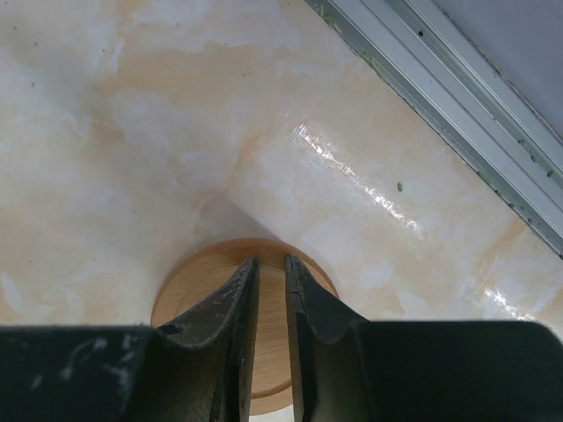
Q: Which is farther from the spot the photo was taken from, the point at (328, 28) or the point at (280, 351)?
A: the point at (280, 351)
Q: I want the one farther from the camera, the point at (118, 43) or the point at (551, 309).
A: the point at (551, 309)
Q: Given the point at (413, 96) and the point at (486, 405), return the one closer to the camera.
A: the point at (486, 405)
Q: Give me the direct distance from the point at (486, 405) to the point at (280, 351). I need it in centimetres.
A: 14.7 cm
Q: Is distance camera to the point at (390, 117) smaller than 7 cm? (Y/N)
A: N
Q: From the point at (413, 96), how far is the point at (551, 309) (centimetres)?
A: 13.7 cm
Q: If you measured straight from the point at (390, 117) to the point at (328, 28) with a ruler, what would you get (centimetres)?
A: 4.4 cm
